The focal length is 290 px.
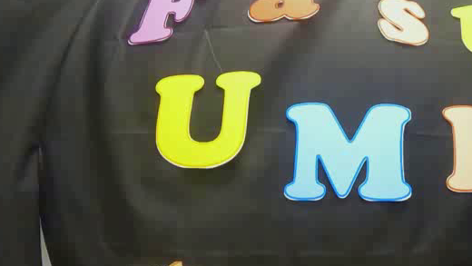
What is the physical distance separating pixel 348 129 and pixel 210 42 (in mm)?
529

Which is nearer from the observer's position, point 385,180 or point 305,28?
point 385,180

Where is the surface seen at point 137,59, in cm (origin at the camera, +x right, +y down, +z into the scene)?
(-35.8, -29.2, 93.3)

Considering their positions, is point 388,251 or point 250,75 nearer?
point 388,251

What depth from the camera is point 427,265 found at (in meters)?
0.615

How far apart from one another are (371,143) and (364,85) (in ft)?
0.652

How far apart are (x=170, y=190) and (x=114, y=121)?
328 millimetres

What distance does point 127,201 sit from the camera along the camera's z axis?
2.714 ft

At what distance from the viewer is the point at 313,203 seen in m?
0.724

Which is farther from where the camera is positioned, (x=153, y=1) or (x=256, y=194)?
(x=153, y=1)

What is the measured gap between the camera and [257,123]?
80.0cm

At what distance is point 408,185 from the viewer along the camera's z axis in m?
0.682

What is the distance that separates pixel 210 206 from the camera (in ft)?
2.540

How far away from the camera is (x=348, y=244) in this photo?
681 mm

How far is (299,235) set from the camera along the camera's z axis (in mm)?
712

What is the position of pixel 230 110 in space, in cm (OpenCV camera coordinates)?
(-1.7, -7.2, 82.1)

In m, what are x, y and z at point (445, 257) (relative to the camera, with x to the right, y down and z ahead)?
(0.584, 0.412, 0.607)

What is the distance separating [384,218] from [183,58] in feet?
2.655

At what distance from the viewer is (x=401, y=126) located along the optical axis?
724 millimetres

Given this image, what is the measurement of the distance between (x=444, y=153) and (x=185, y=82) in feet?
2.637

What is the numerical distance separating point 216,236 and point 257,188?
19.0cm
